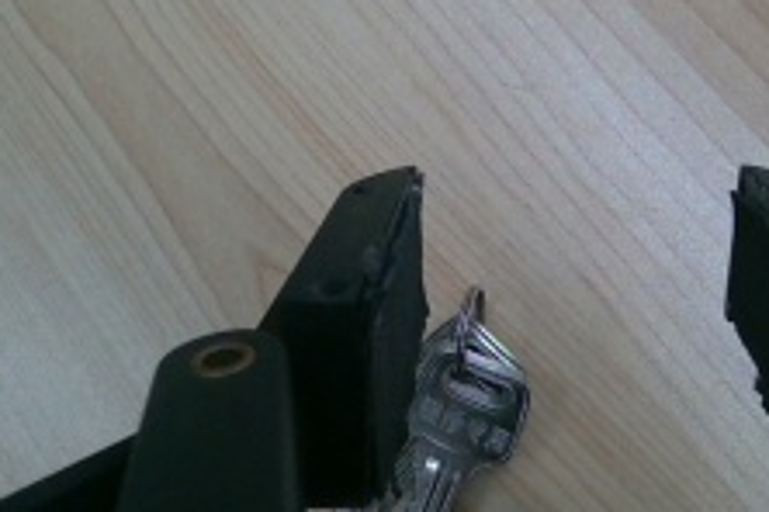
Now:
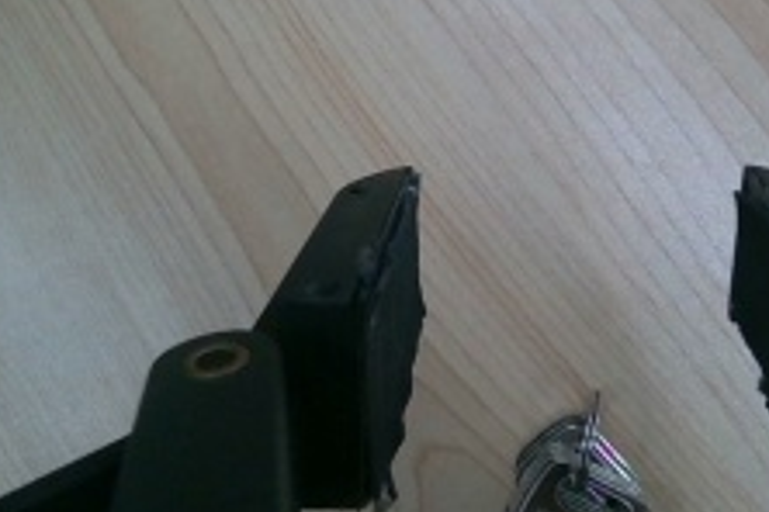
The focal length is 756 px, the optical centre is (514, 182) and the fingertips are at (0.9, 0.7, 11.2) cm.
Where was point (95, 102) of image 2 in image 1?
[15, 79]
